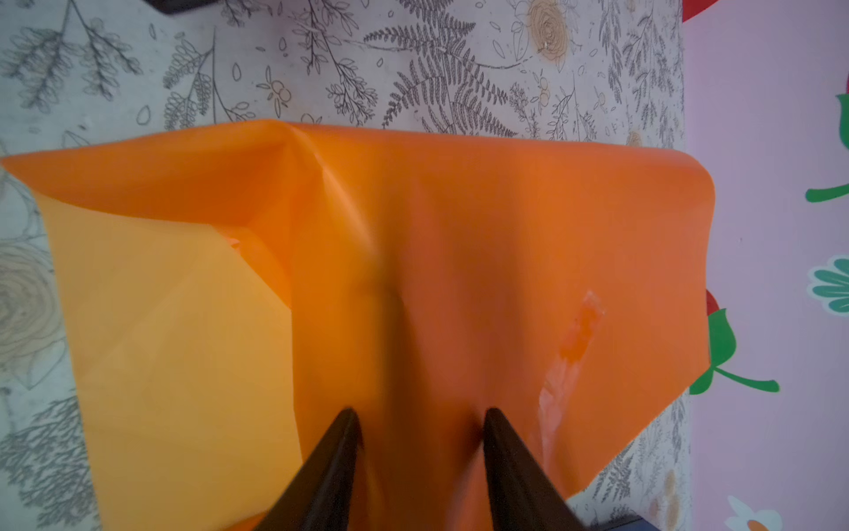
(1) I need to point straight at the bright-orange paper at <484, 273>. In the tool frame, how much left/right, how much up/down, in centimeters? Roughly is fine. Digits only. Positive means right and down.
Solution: 2, -4
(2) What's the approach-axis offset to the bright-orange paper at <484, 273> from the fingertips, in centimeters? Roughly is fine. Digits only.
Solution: 2
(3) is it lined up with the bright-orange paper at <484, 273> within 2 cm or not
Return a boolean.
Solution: false
